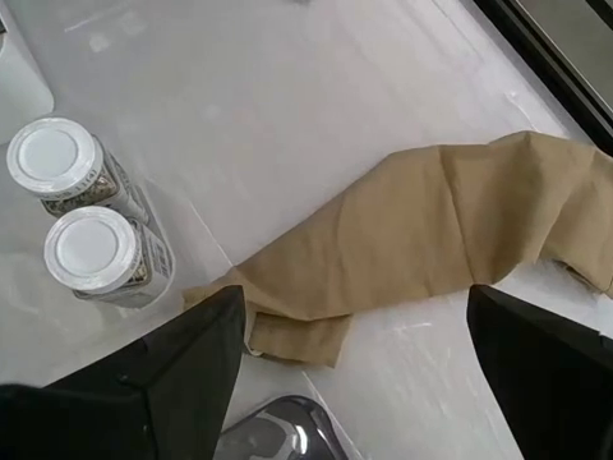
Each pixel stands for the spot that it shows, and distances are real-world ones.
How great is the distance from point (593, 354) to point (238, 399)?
281 millimetres

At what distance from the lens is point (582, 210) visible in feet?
1.098

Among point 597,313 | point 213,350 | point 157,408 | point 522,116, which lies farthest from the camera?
point 522,116

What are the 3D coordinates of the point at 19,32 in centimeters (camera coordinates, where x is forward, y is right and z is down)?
(36.5, -24.9, -17.2)

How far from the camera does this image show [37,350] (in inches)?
12.02

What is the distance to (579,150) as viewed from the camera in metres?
0.341

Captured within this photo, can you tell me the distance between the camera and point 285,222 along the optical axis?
343 mm

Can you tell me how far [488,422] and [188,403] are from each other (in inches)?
12.44

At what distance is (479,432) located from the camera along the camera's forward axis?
312 millimetres

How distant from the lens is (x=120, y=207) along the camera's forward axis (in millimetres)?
268

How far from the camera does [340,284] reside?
0.315 metres

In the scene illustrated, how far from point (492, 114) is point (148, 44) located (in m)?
0.322

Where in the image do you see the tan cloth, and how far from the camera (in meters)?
(455, 243), 0.339 meters

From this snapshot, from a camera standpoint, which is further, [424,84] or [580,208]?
[424,84]

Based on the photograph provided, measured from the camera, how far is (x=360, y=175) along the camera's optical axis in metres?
0.358

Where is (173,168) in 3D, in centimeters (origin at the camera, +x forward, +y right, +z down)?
(34.8, -11.0, -5.1)

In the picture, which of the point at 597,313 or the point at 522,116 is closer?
the point at 597,313

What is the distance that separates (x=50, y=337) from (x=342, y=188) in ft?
0.827
